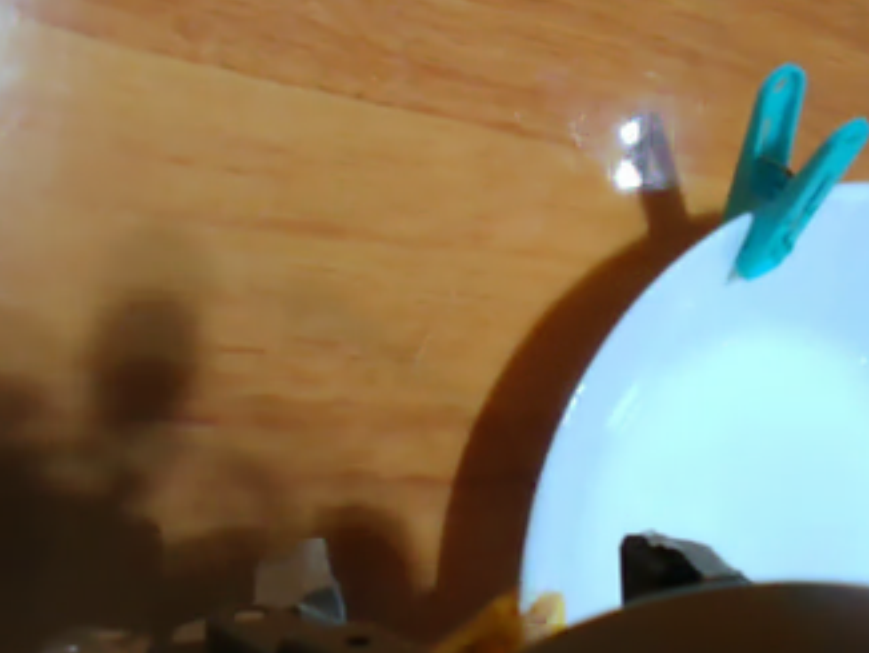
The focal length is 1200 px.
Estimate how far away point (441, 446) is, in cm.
31.4
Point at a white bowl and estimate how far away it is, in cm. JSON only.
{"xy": [814, 435], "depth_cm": 35.5}
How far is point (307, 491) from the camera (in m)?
0.30
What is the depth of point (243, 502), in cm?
29.5
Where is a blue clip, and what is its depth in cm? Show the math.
Location: (771, 195)
Endpoints: (742, 152), (820, 207)
Size in pixels = sqrt((820 - 742)**2 + (207 - 152)**2) = 95 px
Real size ~ 2.2 cm
Distance = focal length * real size / size in pixels = 1200 * 2.2 / 95 = 27.8 cm
